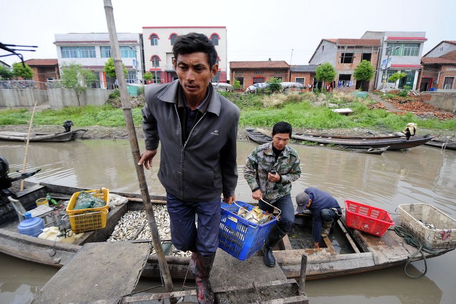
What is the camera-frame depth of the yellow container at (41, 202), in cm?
403.3
